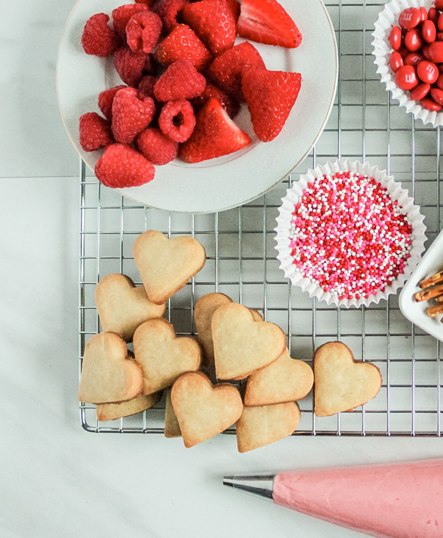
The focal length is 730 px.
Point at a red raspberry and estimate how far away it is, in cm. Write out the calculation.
Pixel: (123, 167)
Opposite edges: (95, 164), (155, 171)
Apparent size = sqrt((155 - 95)^2 + (171 - 164)^2) = 60 px
Physical size ≈ 2.7 cm
Distance from the camera = focal length * physical size / apparent size = 730 * 2.7 / 60 = 32.9 cm
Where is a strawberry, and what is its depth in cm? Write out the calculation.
Pixel: (270, 99)
Opposite edges: (264, 141), (274, 71)
Apparent size = sqrt((274 - 264)^2 + (141 - 71)^2) = 71 px
Physical size ≈ 3.2 cm
Distance from the camera = focal length * physical size / apparent size = 730 * 3.2 / 71 = 32.9 cm
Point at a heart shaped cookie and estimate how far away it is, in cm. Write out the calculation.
Pixel: (167, 262)
Opposite edges: (141, 277), (199, 243)
Apparent size = sqrt((199 - 141)^2 + (277 - 243)^2) = 67 px
Physical size ≈ 3.2 cm
Distance from the camera = focal length * physical size / apparent size = 730 * 3.2 / 67 = 34.9 cm
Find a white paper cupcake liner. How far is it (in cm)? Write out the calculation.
Pixel: (393, 195)
Opposite edges: (276, 241), (423, 218)
Apparent size = sqrt((423 - 276)^2 + (241 - 218)^2) = 149 px
Physical size ≈ 7.2 cm
Distance from the camera = focal length * physical size / apparent size = 730 * 7.2 / 149 = 35.3 cm
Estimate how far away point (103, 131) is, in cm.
33.1
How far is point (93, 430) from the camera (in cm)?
37.2
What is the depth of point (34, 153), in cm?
37.8
